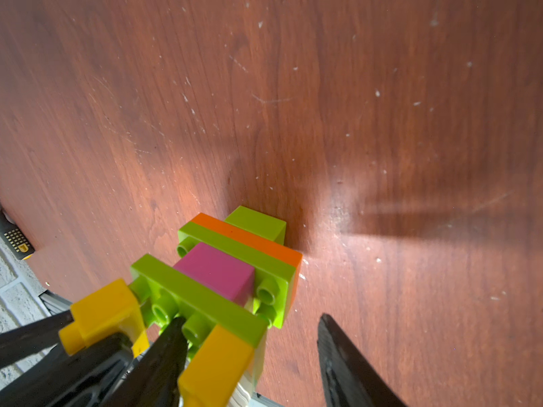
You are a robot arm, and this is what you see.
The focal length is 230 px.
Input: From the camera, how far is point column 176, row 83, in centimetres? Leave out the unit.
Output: 12.3
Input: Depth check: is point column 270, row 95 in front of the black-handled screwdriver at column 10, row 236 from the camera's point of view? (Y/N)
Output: Y.
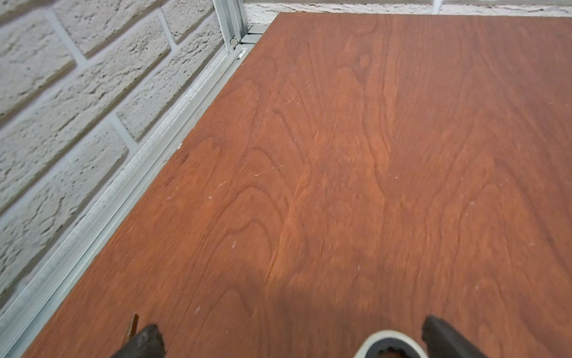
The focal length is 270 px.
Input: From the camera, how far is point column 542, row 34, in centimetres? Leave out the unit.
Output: 28.4
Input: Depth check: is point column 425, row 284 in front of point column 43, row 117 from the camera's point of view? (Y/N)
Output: Y.
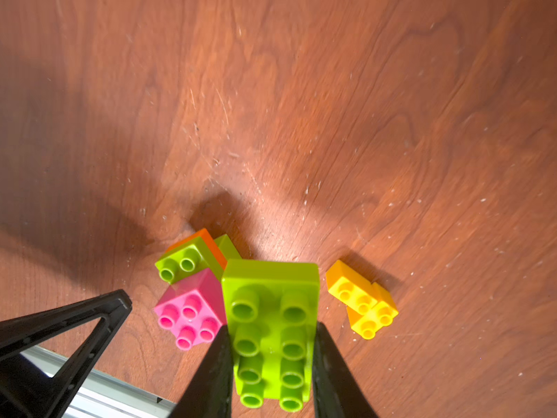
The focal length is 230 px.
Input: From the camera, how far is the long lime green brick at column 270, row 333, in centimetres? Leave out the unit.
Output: 8.1
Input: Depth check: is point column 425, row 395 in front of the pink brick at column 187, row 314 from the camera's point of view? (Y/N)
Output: N.
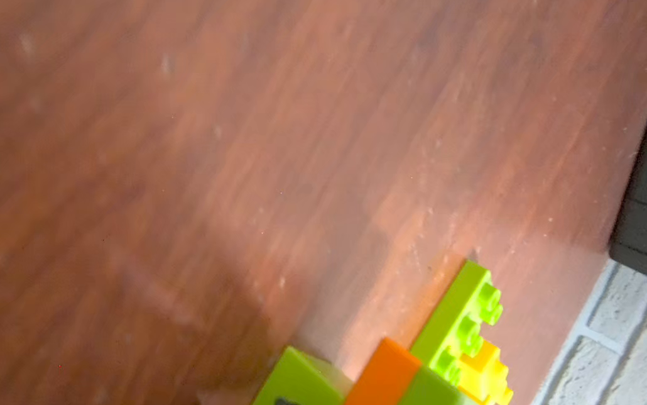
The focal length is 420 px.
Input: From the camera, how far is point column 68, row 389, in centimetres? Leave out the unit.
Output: 6.6
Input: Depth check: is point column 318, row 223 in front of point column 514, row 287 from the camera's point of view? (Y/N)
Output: Y.
